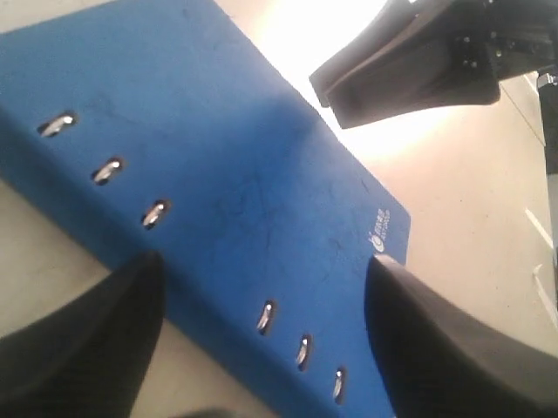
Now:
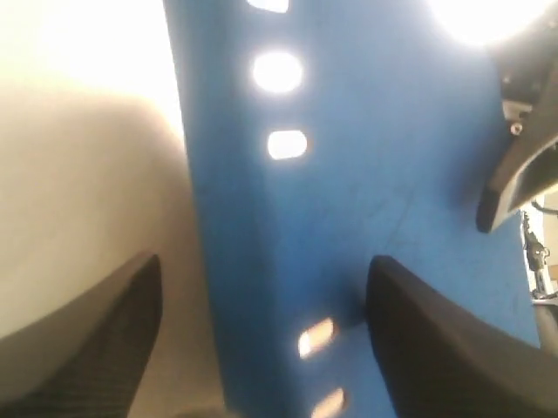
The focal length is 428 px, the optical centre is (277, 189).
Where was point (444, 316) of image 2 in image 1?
on the gripper
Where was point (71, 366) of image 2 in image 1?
on the gripper
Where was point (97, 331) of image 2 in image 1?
on the gripper
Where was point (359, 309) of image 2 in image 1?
moved
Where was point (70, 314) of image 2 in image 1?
on the gripper
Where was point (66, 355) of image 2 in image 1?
on the gripper
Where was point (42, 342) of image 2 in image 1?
on the gripper
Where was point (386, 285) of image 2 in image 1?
on the gripper
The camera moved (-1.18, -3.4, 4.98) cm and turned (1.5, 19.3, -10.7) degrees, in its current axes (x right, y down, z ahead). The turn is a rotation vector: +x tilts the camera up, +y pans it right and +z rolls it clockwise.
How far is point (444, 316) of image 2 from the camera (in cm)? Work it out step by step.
Match in image 1: it moves with the camera, so can't triangulate
Depth ≈ 8.5 cm
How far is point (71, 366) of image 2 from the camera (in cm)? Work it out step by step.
Match in image 1: it moves with the camera, so can't triangulate
Depth ≈ 6.4 cm
